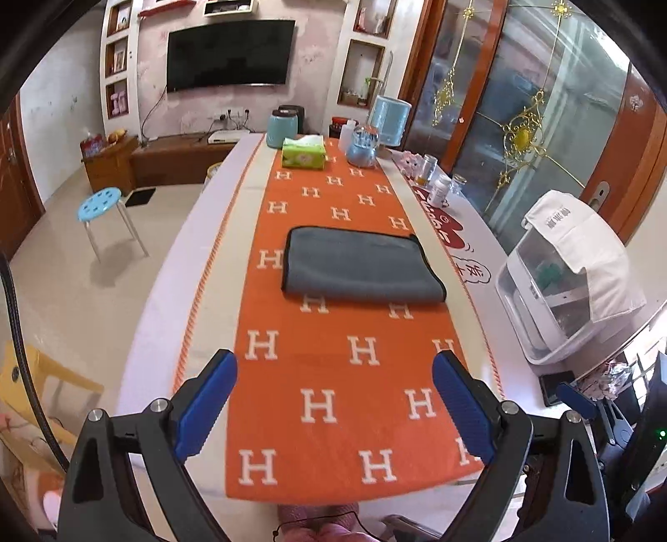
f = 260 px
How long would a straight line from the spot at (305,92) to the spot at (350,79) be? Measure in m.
0.403 metres
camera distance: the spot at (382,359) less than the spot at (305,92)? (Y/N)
Y
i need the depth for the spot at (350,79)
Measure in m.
1.678 metres
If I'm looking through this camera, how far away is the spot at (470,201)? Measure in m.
0.883 metres
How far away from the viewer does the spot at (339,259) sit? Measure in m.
0.480 metres
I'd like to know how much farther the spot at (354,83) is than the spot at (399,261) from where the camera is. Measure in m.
1.198 metres
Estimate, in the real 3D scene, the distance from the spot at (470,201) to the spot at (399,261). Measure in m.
0.627 metres
